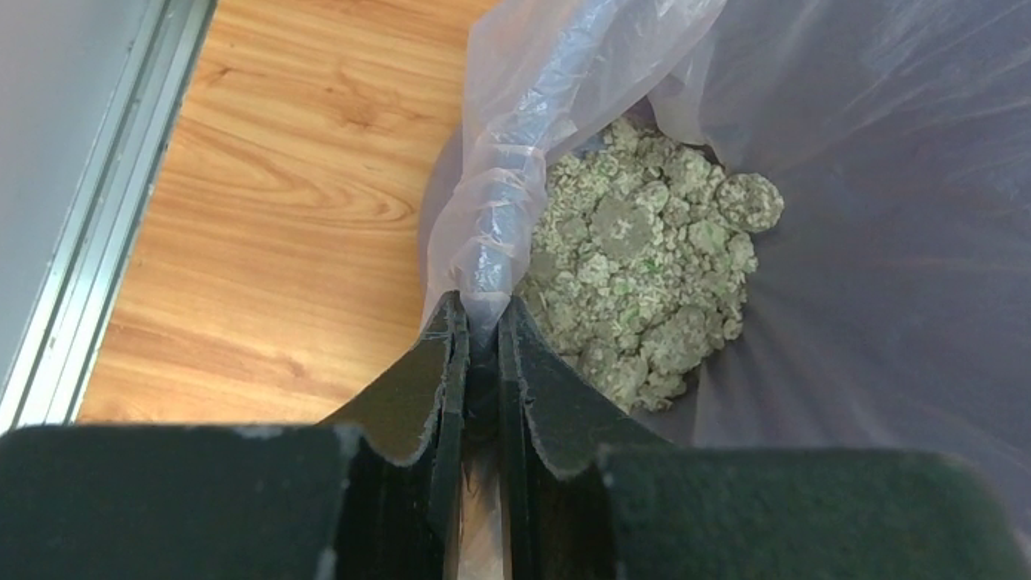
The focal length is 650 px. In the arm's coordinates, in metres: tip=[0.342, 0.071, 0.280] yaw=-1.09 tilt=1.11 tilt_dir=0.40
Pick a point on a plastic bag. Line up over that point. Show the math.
Plastic bag: at (892, 77)
Where the gripper would land: (411, 347)
Error right in the picture ≈ 0.191 m
Error up in the picture ≈ 0.113 m
Picture right, in the arm's axes = (cos(yaw), sin(yaw)) = (cos(-1.09), sin(-1.09)) = (0.462, -0.887)
Picture up, in the arm's axes = (-sin(yaw), cos(yaw)) = (0.887, 0.462)
Move = error right × picture right + error up × picture up = 0.191 × (0.462, -0.887) + 0.113 × (0.887, 0.462) = (0.188, -0.117) m
New position = tip + move = (0.342, 0.071) + (0.188, -0.117) = (0.530, -0.046) m
Length of the move = √(0.188² + (-0.117)²) = 0.221 m
Lined up before moving (within 0.02 m)? 0.221 ≥ 0.02, so no
